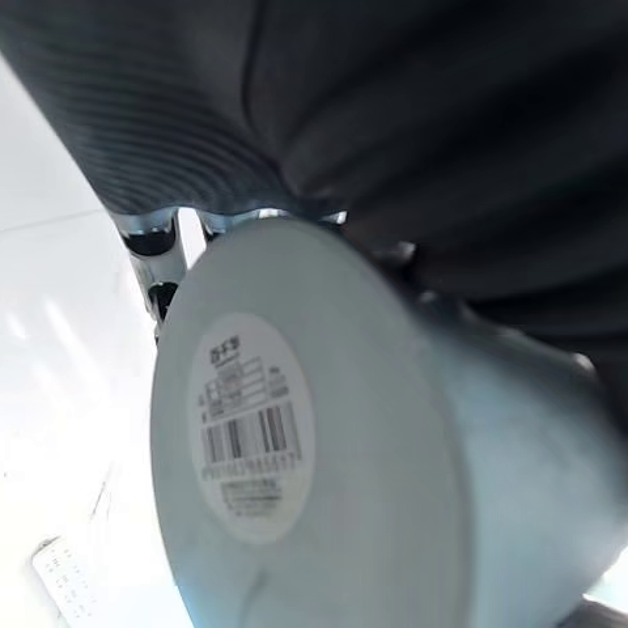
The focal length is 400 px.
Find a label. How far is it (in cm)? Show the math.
Pixel: (251, 411)
Edges: (251, 315), (251, 542)
Apparent size = 542 - 315 = 227 px
Physical size ≈ 4.7 cm
Depth = focal length × physical size / apparent size = 400 × 4.7 / 227 = 8.3 cm
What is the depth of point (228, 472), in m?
0.086
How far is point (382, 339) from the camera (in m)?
0.061
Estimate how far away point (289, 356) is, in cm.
7.3
